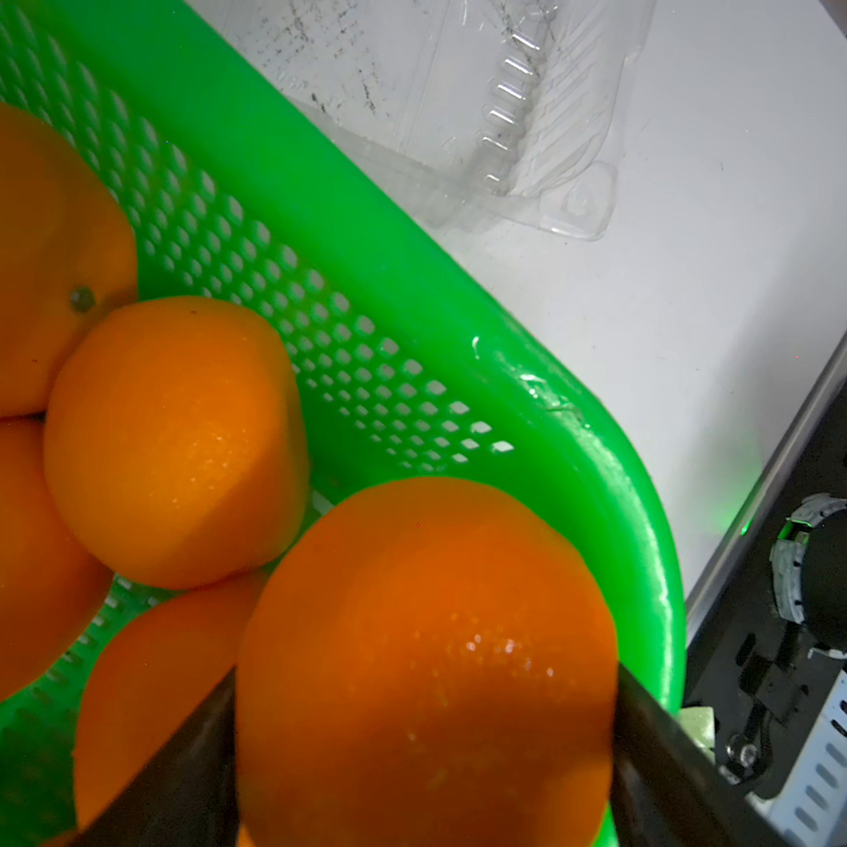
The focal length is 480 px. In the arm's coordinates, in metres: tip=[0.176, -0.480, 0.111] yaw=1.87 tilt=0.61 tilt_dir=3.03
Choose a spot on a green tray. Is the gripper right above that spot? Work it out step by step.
Green tray: at (433, 389)
Going straight down, the gripper lands at: (424, 683)
Offset right in the picture: about 0.006 m
Offset up in the picture: about 0.057 m
Picture right, in the arm's axes = (cos(yaw), sin(yaw)) = (cos(1.87), sin(1.87)) = (-0.295, 0.956)
Picture up, in the arm's axes = (-sin(yaw), cos(yaw)) = (-0.956, -0.295)
Move = offset right * picture right + offset up * picture up = 0.006 * (-0.295, 0.956) + 0.057 * (-0.956, -0.295) = (-0.056, -0.011) m
Target = tip + move = (0.176, -0.480) + (-0.056, -0.011) = (0.120, -0.491) m
Length of the move = sqrt((-0.056)^2 + (-0.011)^2) = 0.057 m
Lined up (within 0.02 m)? 0.057 >= 0.02, so no
